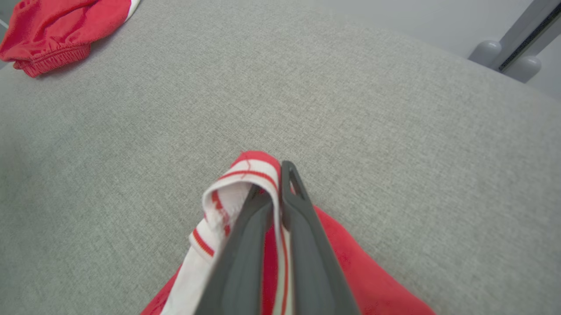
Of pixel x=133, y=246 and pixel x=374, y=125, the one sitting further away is pixel x=374, y=125.
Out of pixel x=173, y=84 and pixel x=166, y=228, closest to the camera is pixel x=166, y=228.
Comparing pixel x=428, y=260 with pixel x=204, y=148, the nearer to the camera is pixel x=428, y=260.
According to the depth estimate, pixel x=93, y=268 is 142 millimeters from the camera.
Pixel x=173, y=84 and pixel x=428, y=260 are 247 millimeters apart.
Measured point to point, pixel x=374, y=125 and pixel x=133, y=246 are 198 millimeters apart.
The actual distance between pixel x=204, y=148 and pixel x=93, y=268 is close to 113 millimeters.
